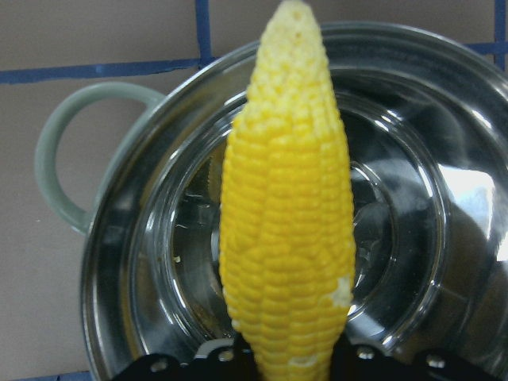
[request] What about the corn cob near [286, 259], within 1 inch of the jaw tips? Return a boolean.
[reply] false
